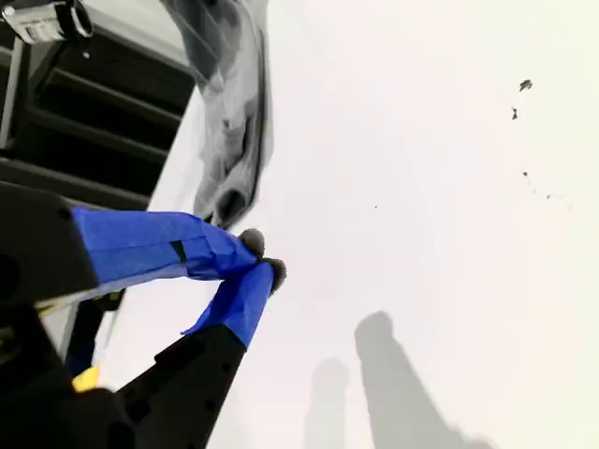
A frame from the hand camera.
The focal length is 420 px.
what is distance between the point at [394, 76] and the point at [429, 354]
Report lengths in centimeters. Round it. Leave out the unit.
10
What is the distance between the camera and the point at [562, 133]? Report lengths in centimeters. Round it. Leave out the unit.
10
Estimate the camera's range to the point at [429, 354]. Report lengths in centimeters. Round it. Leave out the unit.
11
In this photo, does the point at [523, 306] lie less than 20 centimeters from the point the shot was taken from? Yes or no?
yes
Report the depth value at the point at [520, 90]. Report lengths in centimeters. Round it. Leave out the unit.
11
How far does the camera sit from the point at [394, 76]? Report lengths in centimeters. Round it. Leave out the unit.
16
